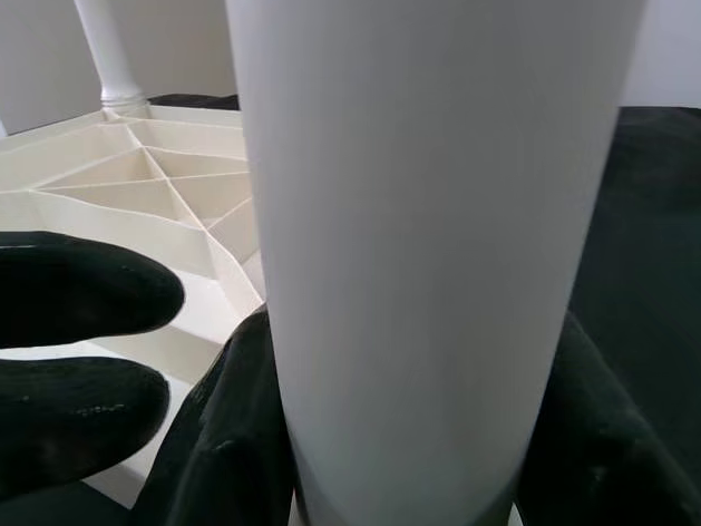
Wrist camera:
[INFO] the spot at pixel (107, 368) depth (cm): 9.6
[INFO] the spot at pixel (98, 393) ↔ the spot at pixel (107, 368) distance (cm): 0.8
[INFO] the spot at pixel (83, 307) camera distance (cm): 10.7
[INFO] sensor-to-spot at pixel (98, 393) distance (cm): 9.0
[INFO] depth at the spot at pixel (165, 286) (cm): 11.3
